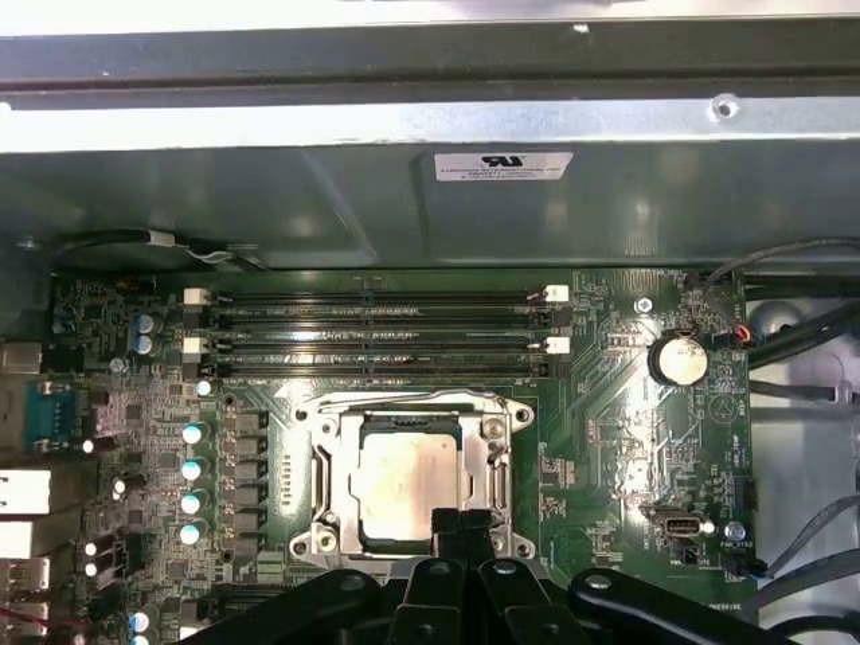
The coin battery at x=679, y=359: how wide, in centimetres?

About 2.4 cm across.

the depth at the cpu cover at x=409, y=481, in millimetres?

Depth: 217 mm.

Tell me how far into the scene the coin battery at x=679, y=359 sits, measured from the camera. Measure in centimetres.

I'd estimate 22.0 cm.

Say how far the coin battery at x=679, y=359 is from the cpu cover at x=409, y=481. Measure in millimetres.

Around 122 mm, point to point.

